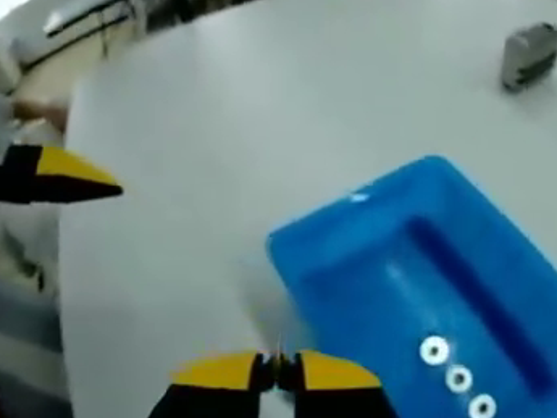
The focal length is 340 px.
Need depth of the spot at (509, 347) from the camera. Round it.
16 centimeters.
What is the Euclidean distance between the spot at (504, 401) and the spot at (191, 155)? Round it.
32 centimeters.
the depth at the spot at (33, 302)? Round it.
22 centimeters.
Find the depth of the spot at (191, 155). Round it.
32 centimeters.
